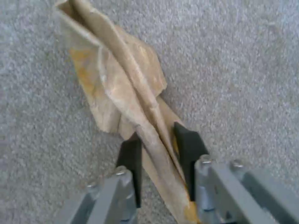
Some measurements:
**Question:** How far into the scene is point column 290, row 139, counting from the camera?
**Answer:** 159 millimeters

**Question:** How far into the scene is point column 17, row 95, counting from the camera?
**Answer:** 124 millimeters

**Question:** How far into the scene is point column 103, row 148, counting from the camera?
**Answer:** 132 millimeters

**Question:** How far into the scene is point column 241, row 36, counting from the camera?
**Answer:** 159 millimeters

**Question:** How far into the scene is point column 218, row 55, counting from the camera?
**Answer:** 153 millimeters

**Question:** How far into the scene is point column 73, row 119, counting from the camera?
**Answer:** 130 millimeters

